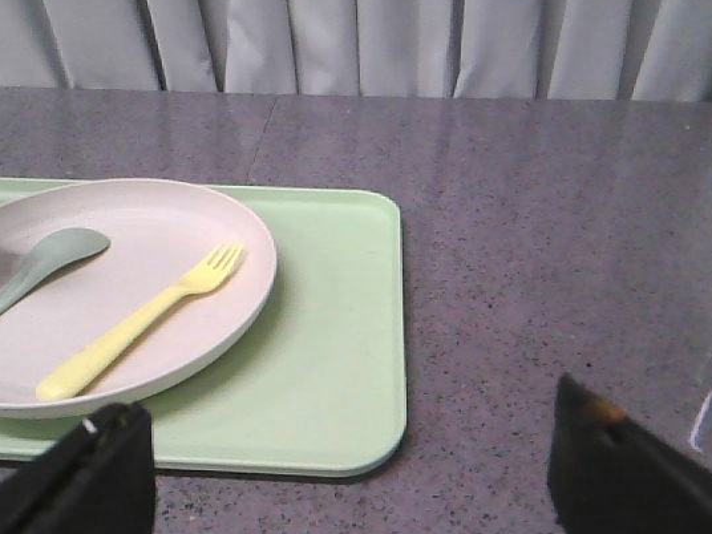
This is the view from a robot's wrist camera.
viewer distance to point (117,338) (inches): 15
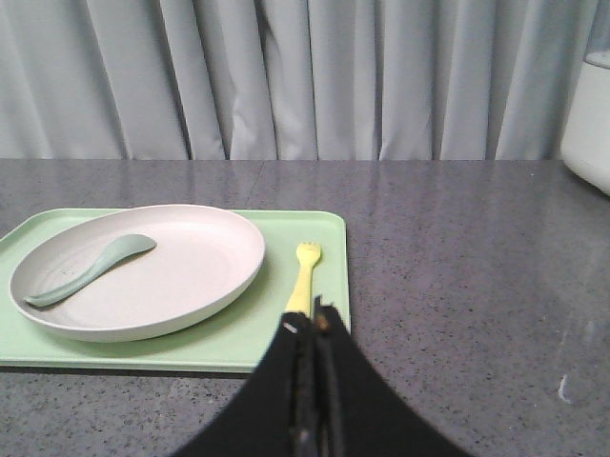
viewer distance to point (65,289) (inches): 17
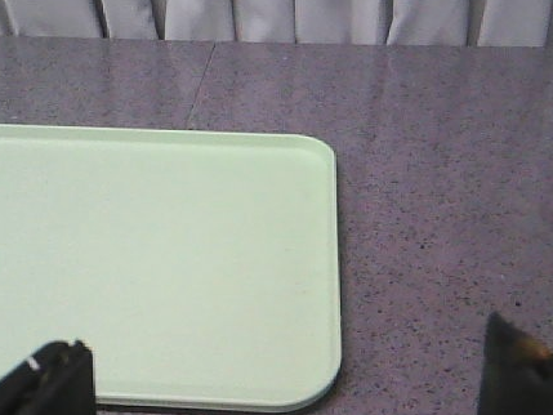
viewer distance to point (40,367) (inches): 4
